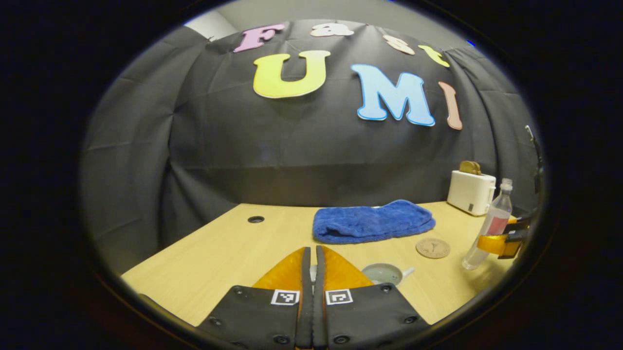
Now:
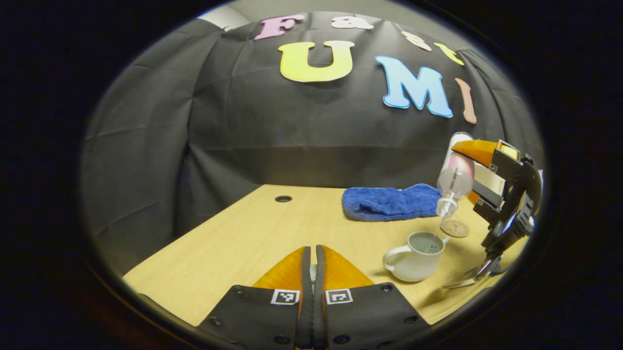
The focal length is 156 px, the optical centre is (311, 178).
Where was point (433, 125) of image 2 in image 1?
[413, 136]
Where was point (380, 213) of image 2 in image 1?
[349, 235]
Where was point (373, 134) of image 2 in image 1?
[347, 150]
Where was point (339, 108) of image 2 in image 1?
[312, 124]
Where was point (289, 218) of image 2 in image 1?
[260, 239]
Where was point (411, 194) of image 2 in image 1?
[386, 213]
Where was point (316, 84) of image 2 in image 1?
[287, 100]
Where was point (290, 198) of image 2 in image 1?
[262, 219]
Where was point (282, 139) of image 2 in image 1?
[255, 158]
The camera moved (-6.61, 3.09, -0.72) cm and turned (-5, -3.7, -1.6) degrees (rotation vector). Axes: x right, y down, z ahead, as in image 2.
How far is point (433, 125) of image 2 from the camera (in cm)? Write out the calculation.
Same point in image 1: (413, 136)
Lens distortion: too large to triangulate
Depth by eye ≈ 48.6 cm
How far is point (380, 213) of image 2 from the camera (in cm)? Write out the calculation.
Same point in image 1: (349, 235)
Lens distortion: too large to triangulate
Depth by eye ≈ 37.6 cm
